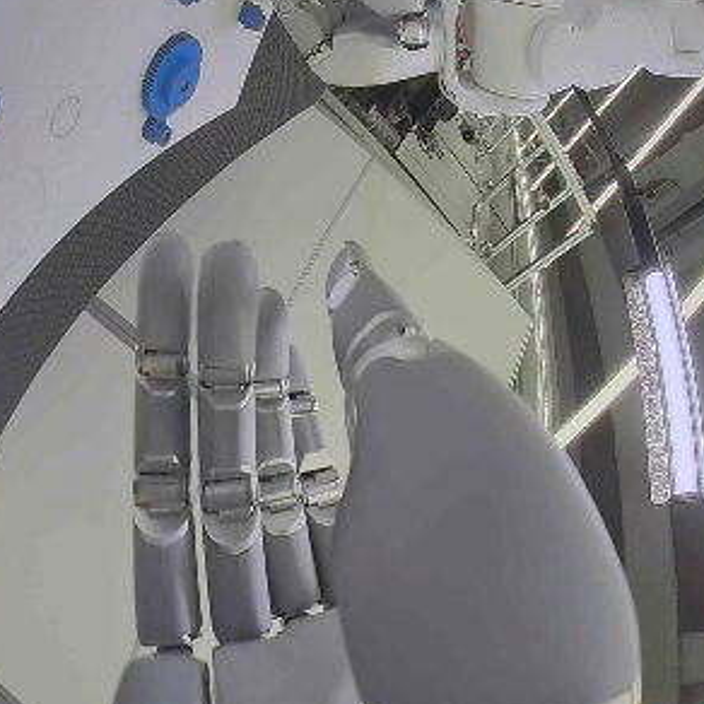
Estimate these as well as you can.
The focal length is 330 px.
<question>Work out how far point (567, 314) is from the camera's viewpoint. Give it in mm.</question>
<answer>2604 mm or so.</answer>
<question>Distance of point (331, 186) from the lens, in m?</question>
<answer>I'd say 1.255 m.</answer>
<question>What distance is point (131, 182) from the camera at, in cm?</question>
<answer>Looks like 26.9 cm.</answer>
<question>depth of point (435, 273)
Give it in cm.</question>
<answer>About 128.6 cm.</answer>
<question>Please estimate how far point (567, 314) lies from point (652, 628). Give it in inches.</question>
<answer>Best guess: 86.9 in.</answer>
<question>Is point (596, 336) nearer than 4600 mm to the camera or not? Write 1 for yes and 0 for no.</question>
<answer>1</answer>
